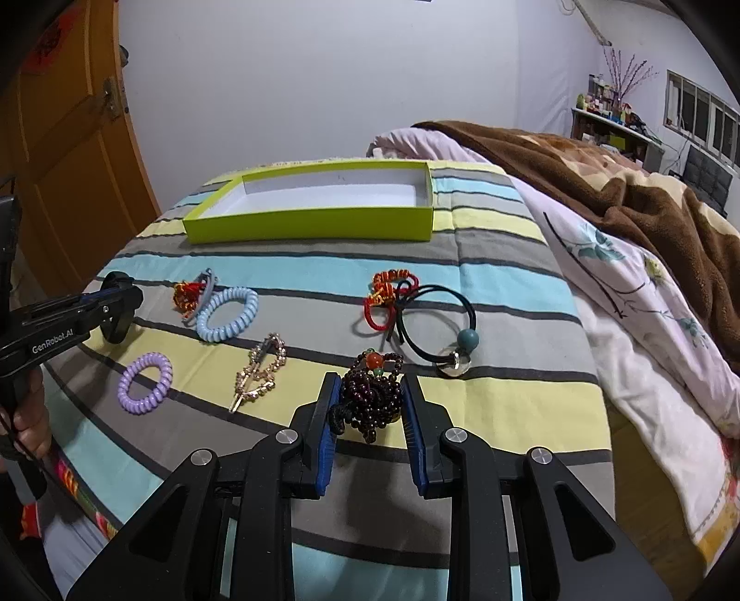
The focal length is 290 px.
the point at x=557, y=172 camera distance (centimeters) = 47.4
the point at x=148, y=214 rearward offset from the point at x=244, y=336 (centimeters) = 63.7
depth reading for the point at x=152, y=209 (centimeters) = 81.6
